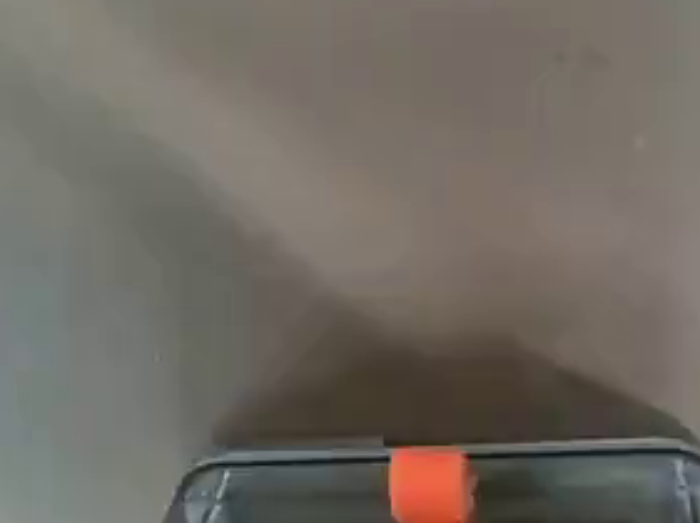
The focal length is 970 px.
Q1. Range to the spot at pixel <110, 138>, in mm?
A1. 191 mm

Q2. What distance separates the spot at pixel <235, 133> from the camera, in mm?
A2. 186 mm

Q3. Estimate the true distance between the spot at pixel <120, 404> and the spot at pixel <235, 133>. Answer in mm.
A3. 78 mm

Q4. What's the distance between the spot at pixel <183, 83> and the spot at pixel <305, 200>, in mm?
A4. 31 mm

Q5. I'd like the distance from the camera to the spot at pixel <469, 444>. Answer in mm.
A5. 218 mm

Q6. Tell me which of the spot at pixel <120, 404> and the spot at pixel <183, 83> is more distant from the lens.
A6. the spot at pixel <120, 404>

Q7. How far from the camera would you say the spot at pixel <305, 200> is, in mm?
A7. 192 mm

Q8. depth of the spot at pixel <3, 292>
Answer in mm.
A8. 215 mm

